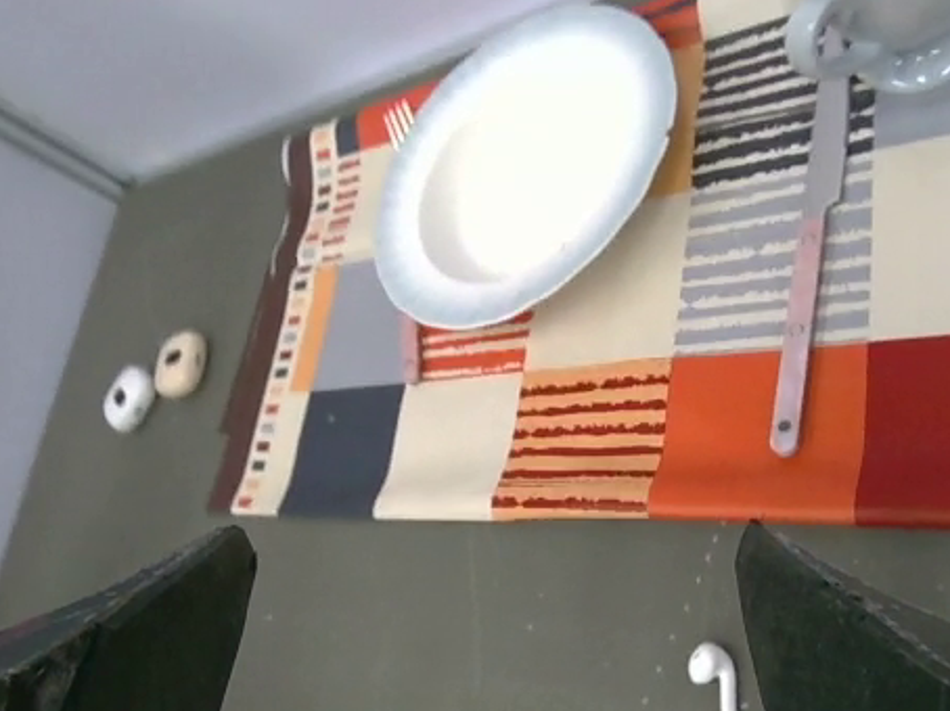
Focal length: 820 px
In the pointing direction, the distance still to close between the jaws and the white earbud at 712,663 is 6.4 cm.
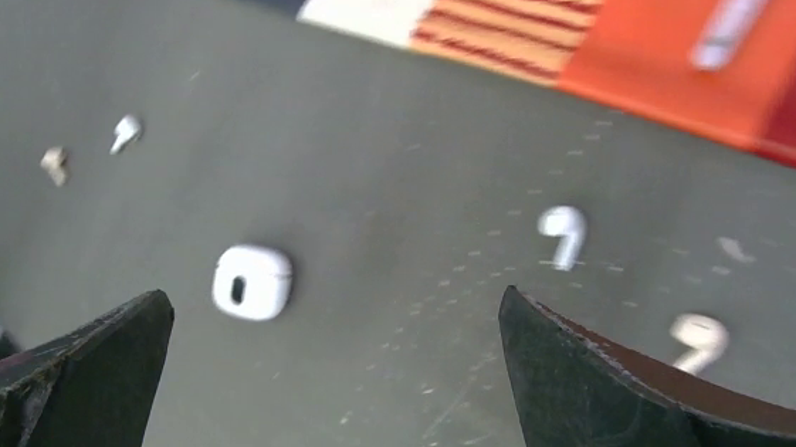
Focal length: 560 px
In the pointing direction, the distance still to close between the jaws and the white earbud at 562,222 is 9.8 cm.
